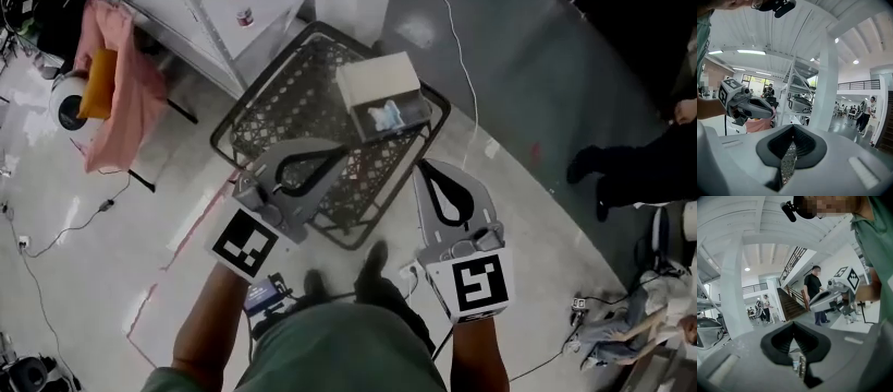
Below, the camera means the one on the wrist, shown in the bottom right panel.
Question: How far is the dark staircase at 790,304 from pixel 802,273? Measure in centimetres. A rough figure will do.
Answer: Approx. 245 cm

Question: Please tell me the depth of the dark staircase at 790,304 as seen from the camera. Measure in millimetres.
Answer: Approx. 3850 mm

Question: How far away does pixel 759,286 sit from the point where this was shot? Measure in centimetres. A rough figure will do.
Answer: Approx. 581 cm

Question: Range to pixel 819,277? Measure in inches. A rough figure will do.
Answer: Approx. 140 in

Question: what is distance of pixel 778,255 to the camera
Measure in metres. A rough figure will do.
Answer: Approx. 5.71 m

